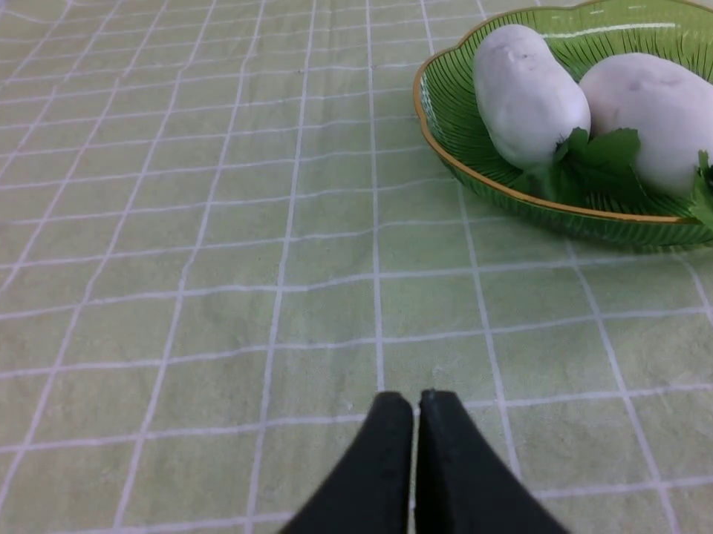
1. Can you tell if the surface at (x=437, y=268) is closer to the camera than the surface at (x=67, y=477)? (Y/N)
N
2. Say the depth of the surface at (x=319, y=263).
0.334 meters
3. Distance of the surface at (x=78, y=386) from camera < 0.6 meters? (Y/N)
Y
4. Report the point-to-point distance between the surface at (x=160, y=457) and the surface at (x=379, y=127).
0.251 meters
